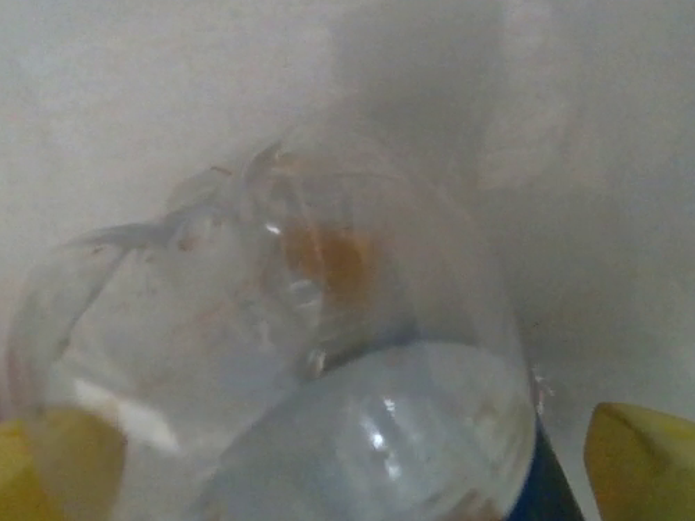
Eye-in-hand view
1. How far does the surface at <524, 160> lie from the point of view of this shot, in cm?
9.4 centimetres
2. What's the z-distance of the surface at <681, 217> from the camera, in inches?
3.7 inches
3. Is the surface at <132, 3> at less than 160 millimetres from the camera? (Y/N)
Y
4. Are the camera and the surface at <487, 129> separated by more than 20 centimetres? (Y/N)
N
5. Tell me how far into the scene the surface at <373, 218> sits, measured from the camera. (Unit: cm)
10.1 centimetres
